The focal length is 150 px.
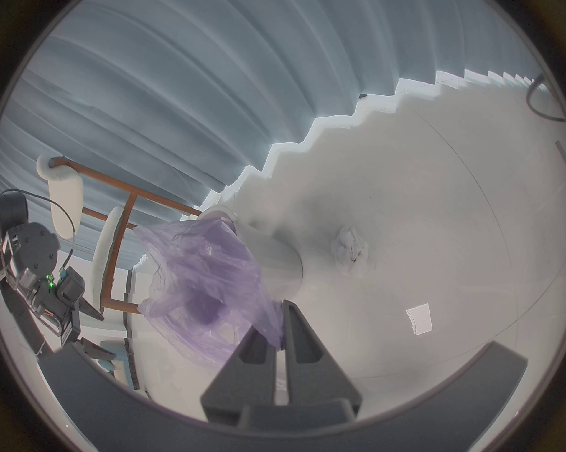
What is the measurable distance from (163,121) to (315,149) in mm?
541

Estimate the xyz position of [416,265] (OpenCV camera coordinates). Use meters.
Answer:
(0.273, 0.080, 0.243)

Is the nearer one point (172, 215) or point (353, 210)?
point (353, 210)

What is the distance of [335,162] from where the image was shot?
42.9 cm

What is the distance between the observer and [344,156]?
1.366 ft

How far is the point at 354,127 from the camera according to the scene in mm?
420

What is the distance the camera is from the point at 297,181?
493 mm

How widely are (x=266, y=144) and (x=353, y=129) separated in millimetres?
316

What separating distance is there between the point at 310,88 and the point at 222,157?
1.381 ft

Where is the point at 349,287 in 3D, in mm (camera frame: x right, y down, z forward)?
(150, 138, 311)

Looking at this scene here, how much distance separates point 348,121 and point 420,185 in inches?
13.04

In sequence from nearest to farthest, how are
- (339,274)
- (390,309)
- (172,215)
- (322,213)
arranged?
(390,309) → (339,274) → (322,213) → (172,215)

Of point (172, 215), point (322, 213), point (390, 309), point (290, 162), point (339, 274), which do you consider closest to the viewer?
point (390, 309)

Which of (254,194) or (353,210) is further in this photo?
(254,194)

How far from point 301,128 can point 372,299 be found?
55.8cm

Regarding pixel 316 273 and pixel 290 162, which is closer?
pixel 316 273

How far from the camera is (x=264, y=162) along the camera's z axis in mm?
589

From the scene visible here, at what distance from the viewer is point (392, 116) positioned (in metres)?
0.35

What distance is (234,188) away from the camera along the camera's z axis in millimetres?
709

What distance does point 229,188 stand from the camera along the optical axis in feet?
2.41

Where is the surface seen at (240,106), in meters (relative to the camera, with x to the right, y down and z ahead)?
(-0.141, -0.399, 0.419)

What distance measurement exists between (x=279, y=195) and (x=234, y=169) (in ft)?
0.91

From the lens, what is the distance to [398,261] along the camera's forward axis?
0.879ft
